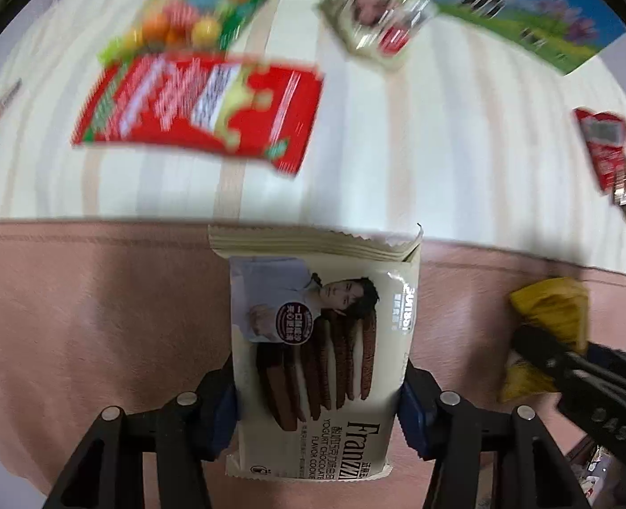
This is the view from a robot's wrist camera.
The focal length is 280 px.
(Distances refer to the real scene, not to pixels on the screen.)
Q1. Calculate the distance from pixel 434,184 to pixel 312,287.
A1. approximately 0.132 metres

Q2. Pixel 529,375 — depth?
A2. approximately 0.151 metres

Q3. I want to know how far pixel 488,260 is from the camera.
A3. approximately 0.173 metres

